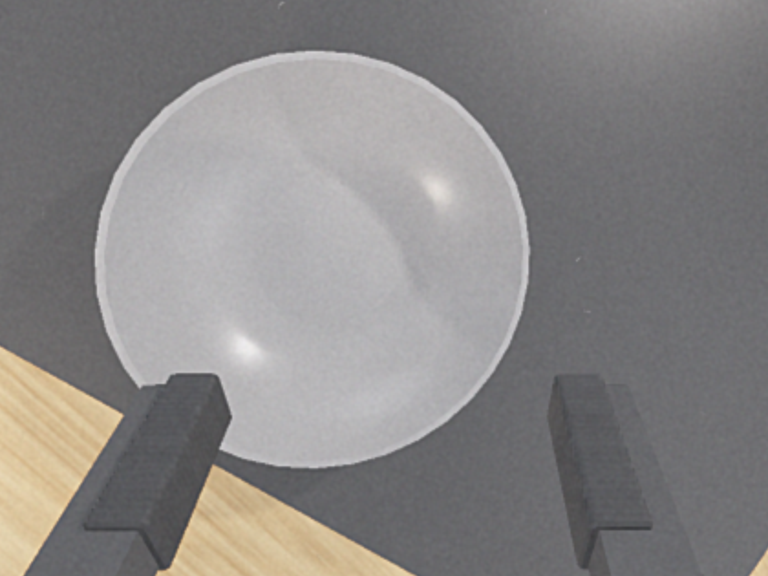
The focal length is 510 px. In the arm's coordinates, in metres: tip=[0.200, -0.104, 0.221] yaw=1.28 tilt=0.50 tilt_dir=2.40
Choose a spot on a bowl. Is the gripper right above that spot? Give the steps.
Bowl: pixel (315, 255)
Going straight down, the gripper lands at: (344, 260)
Gap right in the picture ≈ -0.014 m
Gap up in the picture ≈ 0.003 m
Picture right, in the arm's axes = (cos(yaw), sin(yaw)) = (cos(1.28), sin(1.28)) = (0.287, 0.958)
Picture up, in the arm's axes = (-sin(yaw), cos(yaw)) = (-0.958, 0.287)
Move = gap right * picture right + gap up * picture up = -0.014 * (0.287, 0.958) + 0.003 * (-0.958, 0.287) = (-0.007, -0.013) m
New position = tip + move = (0.200, -0.104) + (-0.007, -0.013) = (0.193, -0.117) m
Length of the move = sqrt((-0.007)^2 + (-0.013)^2) = 0.015 m
Lined up (within 0.02 m)? 0.015 < 0.02, so yes
